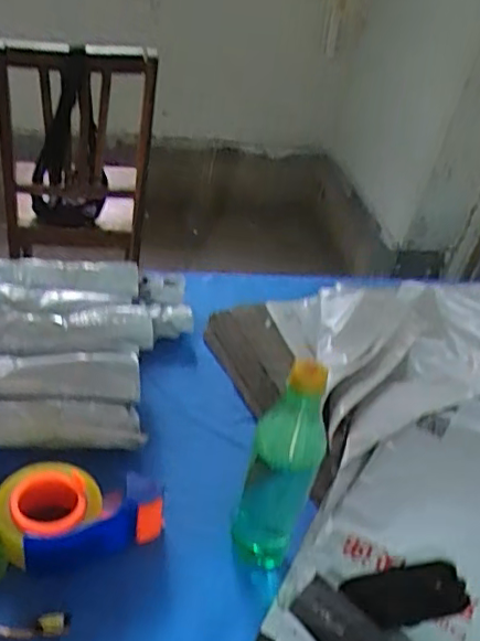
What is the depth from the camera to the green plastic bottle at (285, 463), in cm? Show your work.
Opposite edges: (310, 358), (260, 567)
Real size across the view ~ 19.9 cm
Size in pixels = sqrt((310 - 260)**2 + (567 - 358)**2) = 215 px
Focal length ~ 650 px
Depth = focal length * real size / size in pixels = 650 * 19.9 / 215 = 60.2 cm
